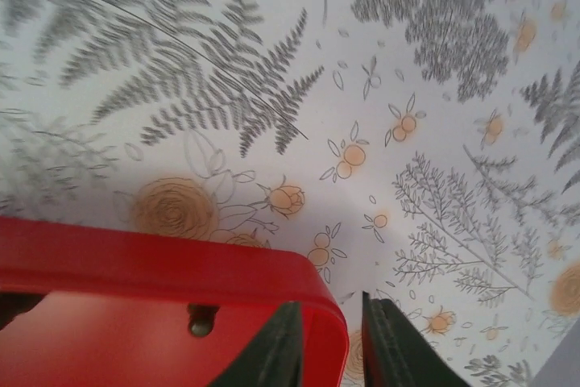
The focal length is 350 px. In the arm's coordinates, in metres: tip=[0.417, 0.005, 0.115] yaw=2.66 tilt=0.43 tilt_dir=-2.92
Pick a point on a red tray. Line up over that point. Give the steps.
Red tray: at (101, 336)
Spot straight below the gripper: (281, 229)
Error right in the picture ≈ -0.093 m
Error up in the picture ≈ -0.047 m
Picture right, in the arm's axes = (cos(yaw), sin(yaw)) = (cos(2.66), sin(2.66)) = (-0.886, 0.463)
Picture up, in the arm's axes = (-sin(yaw), cos(yaw)) = (-0.463, -0.886)
Move = error right × picture right + error up × picture up = -0.093 × (-0.886, 0.463) + (-0.047) × (-0.463, -0.886) = (0.104, -0.001) m
New position = tip + move = (0.417, 0.005) + (0.104, -0.001) = (0.521, 0.004) m
Length of the move = √(0.104² + (-0.001)²) = 0.104 m
Lined up before the move (within 0.02 m)? 0.104 ≥ 0.02, so no
